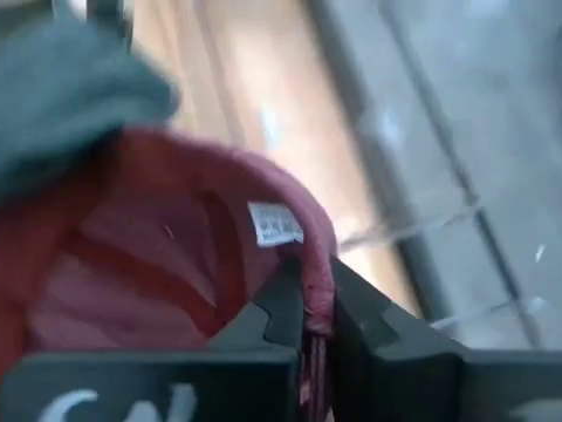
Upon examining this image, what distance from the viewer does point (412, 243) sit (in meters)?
0.379

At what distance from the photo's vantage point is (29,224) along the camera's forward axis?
0.199 meters

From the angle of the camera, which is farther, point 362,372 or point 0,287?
point 0,287

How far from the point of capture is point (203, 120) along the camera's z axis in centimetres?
32.8

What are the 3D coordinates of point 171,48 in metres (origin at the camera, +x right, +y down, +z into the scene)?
(-0.098, -0.146, 0.336)

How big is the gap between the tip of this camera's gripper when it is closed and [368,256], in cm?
25.9

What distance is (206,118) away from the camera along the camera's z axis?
0.329 metres

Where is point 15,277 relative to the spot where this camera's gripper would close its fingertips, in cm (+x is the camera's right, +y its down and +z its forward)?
(-14.8, 1.8, 8.8)

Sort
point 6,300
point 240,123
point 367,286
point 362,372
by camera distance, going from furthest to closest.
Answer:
point 240,123
point 6,300
point 367,286
point 362,372

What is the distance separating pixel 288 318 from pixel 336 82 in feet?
1.209

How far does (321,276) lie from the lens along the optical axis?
8.6cm

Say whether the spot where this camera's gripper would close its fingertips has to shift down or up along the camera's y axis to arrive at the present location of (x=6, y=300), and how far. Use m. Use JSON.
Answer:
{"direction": "down", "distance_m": 0.030}

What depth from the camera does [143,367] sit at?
0.111ft

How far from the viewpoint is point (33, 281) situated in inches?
7.75

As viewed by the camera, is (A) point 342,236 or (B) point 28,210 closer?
(B) point 28,210

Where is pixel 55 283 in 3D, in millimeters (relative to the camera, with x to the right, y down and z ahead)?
(-120, 38, 197)

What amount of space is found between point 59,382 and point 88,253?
0.184m

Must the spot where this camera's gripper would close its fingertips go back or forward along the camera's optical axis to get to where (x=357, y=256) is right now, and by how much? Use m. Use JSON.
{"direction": "forward", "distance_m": 0.242}

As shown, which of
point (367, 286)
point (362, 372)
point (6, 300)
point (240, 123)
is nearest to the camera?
point (362, 372)

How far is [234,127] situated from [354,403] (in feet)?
0.979

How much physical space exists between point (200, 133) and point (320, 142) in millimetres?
118

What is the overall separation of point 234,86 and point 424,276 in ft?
0.832

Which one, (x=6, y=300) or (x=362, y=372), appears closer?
(x=362, y=372)

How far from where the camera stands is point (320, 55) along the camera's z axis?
406mm

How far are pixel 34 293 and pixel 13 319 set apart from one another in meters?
0.017

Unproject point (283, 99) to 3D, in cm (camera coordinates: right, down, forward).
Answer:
(0.2, -10.9, 37.1)

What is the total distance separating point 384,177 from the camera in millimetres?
376
